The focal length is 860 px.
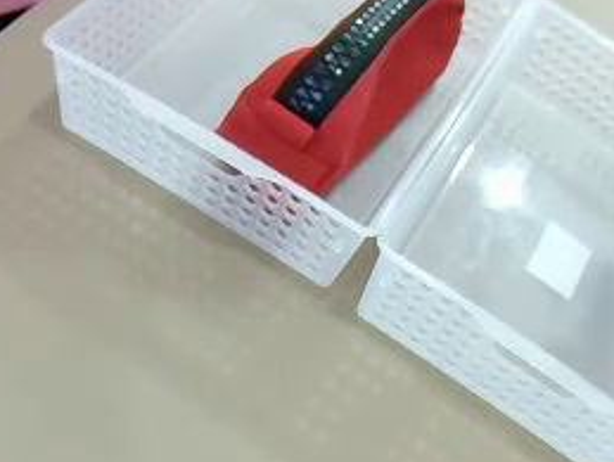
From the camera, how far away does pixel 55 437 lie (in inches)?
16.01

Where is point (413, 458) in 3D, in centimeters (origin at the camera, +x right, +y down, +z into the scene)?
(6.0, 12.1, 45.5)

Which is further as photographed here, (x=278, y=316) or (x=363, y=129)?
(x=363, y=129)

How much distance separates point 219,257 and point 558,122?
11.98 inches

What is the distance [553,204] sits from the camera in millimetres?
592

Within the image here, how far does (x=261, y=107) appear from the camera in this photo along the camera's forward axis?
0.464 meters

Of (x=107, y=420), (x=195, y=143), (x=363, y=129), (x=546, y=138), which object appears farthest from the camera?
(x=546, y=138)

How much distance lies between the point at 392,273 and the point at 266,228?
0.081 m

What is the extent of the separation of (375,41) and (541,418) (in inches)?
8.99

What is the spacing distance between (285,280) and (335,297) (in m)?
0.031

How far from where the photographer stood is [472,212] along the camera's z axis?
0.565 metres

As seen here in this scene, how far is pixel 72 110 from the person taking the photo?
1.644 ft

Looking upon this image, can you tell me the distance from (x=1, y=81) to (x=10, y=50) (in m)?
0.029

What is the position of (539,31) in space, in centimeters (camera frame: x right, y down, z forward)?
(17.5, -15.1, 62.0)

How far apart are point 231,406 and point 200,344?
3.9 cm

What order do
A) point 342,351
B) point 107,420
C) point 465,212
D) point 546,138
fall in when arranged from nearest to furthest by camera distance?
1. point 107,420
2. point 342,351
3. point 465,212
4. point 546,138

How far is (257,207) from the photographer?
1.553 feet

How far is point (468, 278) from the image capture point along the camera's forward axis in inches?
20.92

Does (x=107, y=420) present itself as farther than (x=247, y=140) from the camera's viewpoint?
No

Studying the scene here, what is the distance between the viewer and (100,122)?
1.617 ft

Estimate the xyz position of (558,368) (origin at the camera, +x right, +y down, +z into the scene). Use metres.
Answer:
(0.129, 0.066, 0.422)

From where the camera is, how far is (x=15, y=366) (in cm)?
42.3

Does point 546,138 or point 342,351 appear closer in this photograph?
point 342,351
